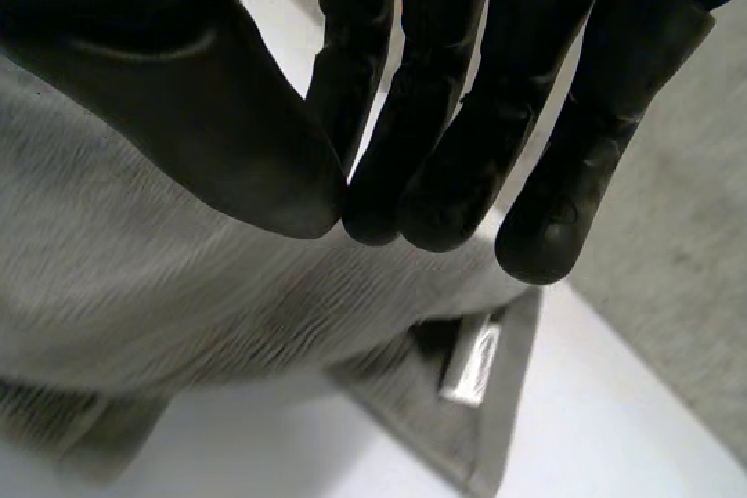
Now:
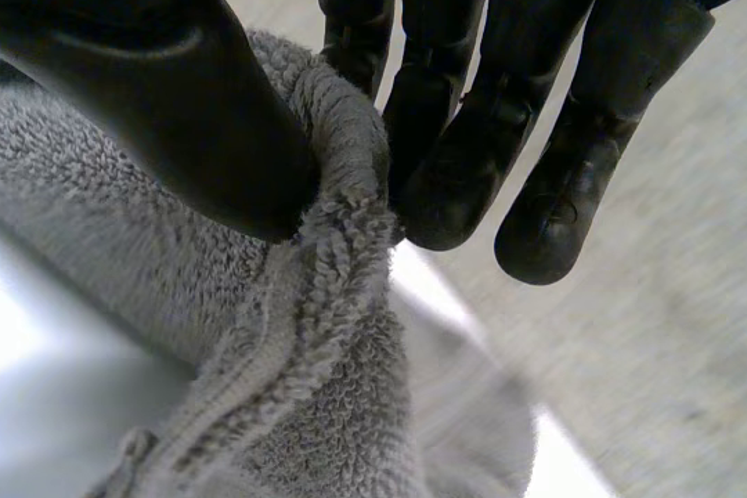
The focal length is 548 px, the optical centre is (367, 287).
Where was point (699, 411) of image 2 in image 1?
[685, 255]
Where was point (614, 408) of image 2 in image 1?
[613, 260]
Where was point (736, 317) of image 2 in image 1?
[717, 169]
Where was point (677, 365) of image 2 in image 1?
[666, 217]
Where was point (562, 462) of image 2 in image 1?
[570, 309]
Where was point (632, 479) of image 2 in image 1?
[630, 317]
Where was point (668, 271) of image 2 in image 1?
[657, 134]
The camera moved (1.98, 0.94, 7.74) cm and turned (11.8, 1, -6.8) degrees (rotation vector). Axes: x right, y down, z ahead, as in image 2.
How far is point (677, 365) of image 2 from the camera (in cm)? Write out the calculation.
Same point in image 1: (666, 217)
Lens distortion: small
With the camera's turn undone = (666, 217) rotated by (-11.8, -1, 6.8) degrees = (654, 365)
Parallax in x = 654 − 677 = -23 px
Pixels from centre = 654 − 367 = 287 px
Depth = (focal length × move right − pixels from centre × move ahead) / parallax = (548 × 1.98 − 287 × 7.74) / (-23) = (1085.04 − 2221.38) / (-23) = -1136.34 / (-23) = 49.4 cm
